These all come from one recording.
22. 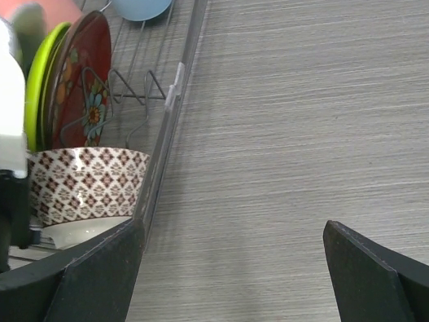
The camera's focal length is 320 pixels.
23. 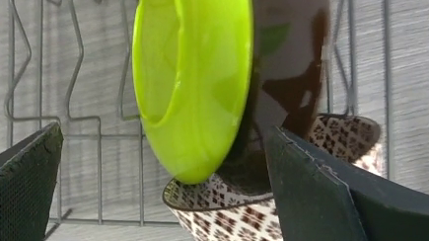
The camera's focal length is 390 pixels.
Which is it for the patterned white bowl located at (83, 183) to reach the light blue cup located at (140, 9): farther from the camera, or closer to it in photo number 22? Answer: Farther
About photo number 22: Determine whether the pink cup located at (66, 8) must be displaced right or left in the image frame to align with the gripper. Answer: Right
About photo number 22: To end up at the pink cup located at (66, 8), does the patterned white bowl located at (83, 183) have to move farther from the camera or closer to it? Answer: Farther
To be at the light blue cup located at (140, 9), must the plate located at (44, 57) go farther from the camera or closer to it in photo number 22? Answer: Farther
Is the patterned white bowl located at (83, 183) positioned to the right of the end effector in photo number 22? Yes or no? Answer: No
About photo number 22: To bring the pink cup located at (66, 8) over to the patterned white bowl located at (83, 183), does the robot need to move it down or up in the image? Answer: Down
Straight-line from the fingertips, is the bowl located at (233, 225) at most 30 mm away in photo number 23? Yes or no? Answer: No
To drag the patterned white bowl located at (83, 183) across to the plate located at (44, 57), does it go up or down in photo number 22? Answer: Up
